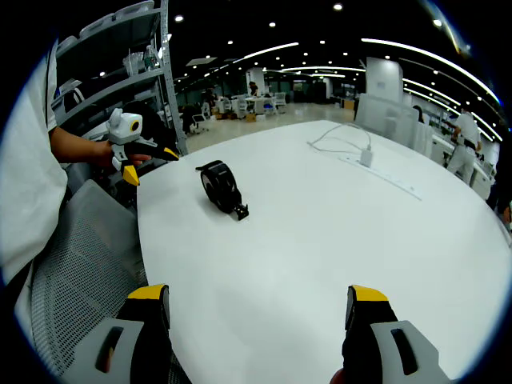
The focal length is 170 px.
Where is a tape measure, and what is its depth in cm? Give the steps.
Position in the image: (218, 179)
Endpoints: (210, 163), (232, 211)
Size in the image = sqrt((232 - 210)^2 + (211 - 163)^2) = 53 px
Actual size ≈ 9.7 cm
Distance from the camera = focal length * actual size / size in the image = 170 * 9.7 / 53 = 31.1 cm
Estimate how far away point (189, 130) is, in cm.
351.5
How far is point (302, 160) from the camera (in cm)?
46.4
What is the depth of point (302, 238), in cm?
25.5
